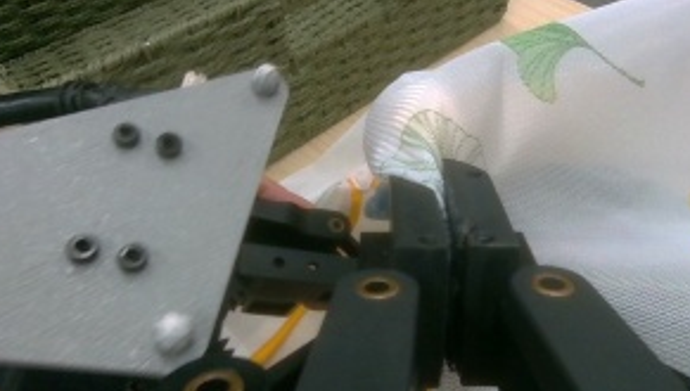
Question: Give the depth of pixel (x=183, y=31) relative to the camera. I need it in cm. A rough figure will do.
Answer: ~27 cm

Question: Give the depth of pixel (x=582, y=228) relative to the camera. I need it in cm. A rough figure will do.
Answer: ~18 cm

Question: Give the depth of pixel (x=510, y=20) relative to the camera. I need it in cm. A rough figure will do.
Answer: ~46 cm

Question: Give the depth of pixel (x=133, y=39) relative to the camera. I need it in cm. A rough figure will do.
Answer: ~47 cm

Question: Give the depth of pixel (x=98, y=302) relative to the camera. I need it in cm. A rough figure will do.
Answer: ~7 cm

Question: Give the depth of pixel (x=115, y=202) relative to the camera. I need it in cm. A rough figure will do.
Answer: ~8 cm

